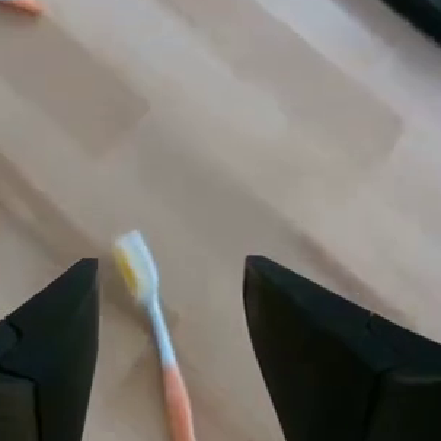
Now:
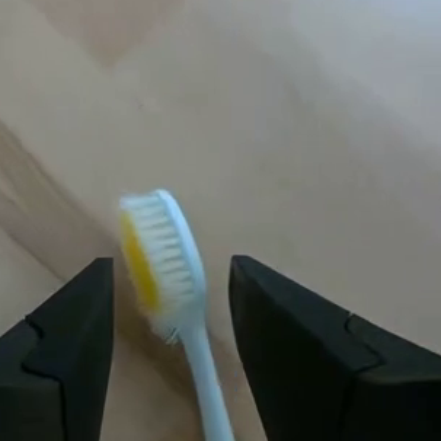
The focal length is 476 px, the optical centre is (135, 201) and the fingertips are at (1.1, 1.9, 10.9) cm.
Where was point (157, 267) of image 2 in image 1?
[135, 268]
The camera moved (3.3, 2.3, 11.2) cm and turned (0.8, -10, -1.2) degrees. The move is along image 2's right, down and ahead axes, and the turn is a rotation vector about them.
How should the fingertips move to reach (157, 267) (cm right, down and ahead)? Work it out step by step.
Same point in image 1: (135, 268)
Lens distortion: small
With the camera's turn undone = (135, 268) rotated by (-0.8, 10, 1.2) degrees = (218, 277)
Shift in x = 218 - 157 = 61 px
Pixels from centre = 218 - 135 = 83 px
Depth = (focal length × move right - pixels from centre × move ahead) / shift = (476 × 3.3 - 83 × 11.2) / 61 = (1570.8 - 929.6) / 61 = 641.2 / 61 = 10.5 cm
Right of the camera = (x - centre x) × depth / focal length = (157 - 135) × 10.5 / 476 = 0.5 cm
Down from the camera = (y - centre y) × depth / focal length = (267 - 201) × 10.5 / 476 = 1.5 cm
From the fingertips = (right, down, depth) - fingertips = (0.5, 1.5, 10.5) - (1.1, 1.9, 10.9) = (-0.6, -0.4, -0.4) cm
Between the fingers? yes
